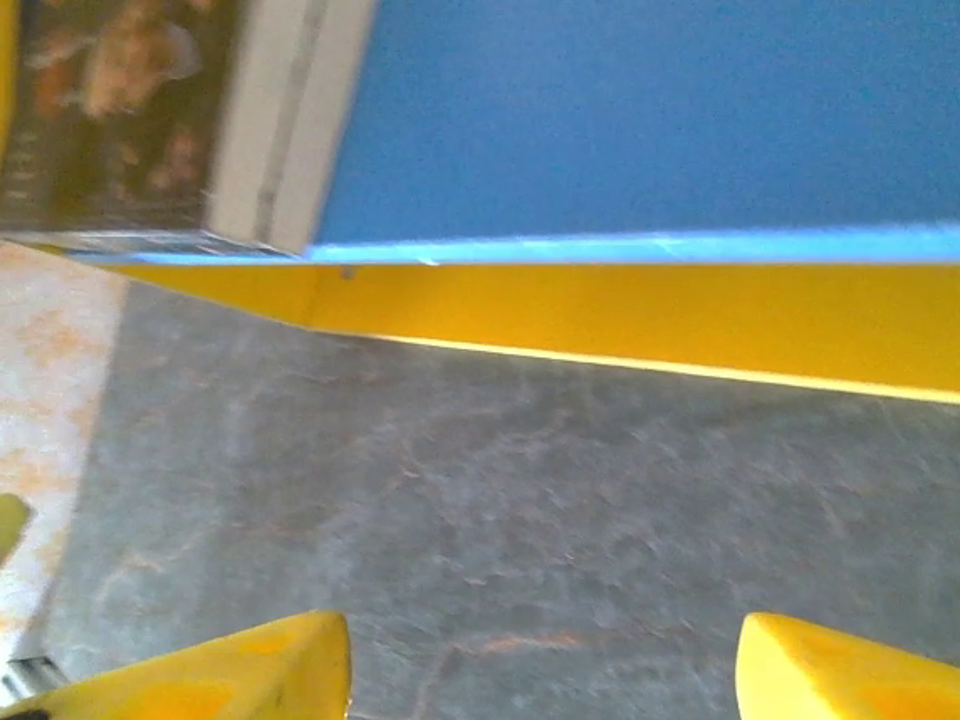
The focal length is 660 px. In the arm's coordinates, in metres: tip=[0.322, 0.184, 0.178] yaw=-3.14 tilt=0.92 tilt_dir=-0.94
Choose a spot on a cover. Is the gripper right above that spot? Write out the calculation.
Cover: pixel (121, 76)
Spot straight below the gripper: (839, 597)
Error right in the picture ~ -0.157 m
Error up in the picture ~ 0.162 m
Picture right, in the arm's axes = (cos(yaw), sin(yaw)) = (cos(-3.14), sin(-3.14)) = (-1.000, -0.002)
Picture up, in the arm's axes = (-sin(yaw), cos(yaw)) = (0.002, -1.000)
Move = error right * picture right + error up * picture up = -0.157 * (-1.000, -0.002) + 0.162 * (0.002, -1.000) = (0.157, -0.162) m
Goal = tip + move = (0.322, 0.184) + (0.157, -0.162) = (0.479, 0.022) m
Length of the move = sqrt(0.157**2 + (-0.162)**2) = 0.226 m
Lined up (within 0.02 m)? 0.226 >= 0.02, so no
